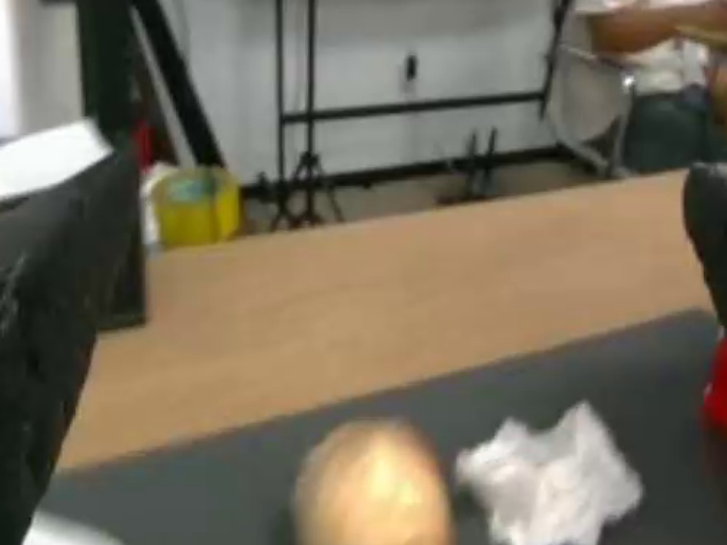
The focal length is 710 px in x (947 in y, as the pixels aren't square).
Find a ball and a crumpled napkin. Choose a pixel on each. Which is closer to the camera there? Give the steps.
Ball: pixel (374, 523), depth: about 33.8 cm
Crumpled napkin: pixel (547, 480), depth: about 39.3 cm
Depths: 33.8 < 39.3
Closer to the camera: ball
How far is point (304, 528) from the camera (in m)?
0.352
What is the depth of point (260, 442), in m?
0.475
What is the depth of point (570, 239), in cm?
74.3
